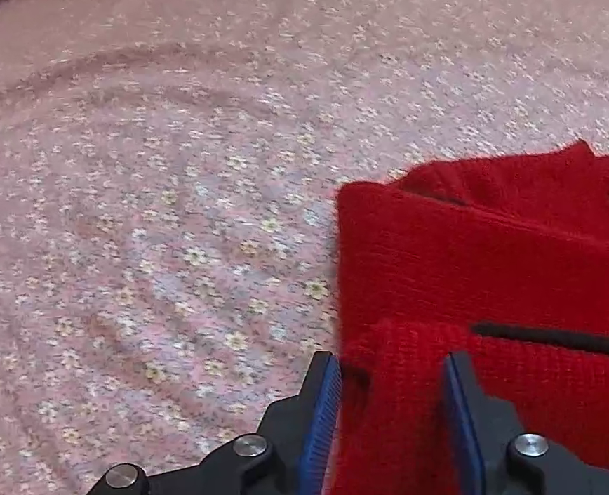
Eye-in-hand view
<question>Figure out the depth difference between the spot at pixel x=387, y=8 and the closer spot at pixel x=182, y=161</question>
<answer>My estimate is 8.2cm.</answer>
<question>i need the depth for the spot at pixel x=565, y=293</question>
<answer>17.6cm from the camera.</answer>
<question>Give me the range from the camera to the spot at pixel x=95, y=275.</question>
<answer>23.7cm.</answer>
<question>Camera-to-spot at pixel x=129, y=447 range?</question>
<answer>18.7cm from the camera.</answer>
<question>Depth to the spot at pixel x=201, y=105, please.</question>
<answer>Approximately 30.0cm.</answer>
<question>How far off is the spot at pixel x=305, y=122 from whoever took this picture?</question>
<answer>Roughly 28.3cm.</answer>
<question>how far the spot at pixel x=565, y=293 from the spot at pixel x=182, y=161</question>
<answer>Estimated: 23.9cm.</answer>
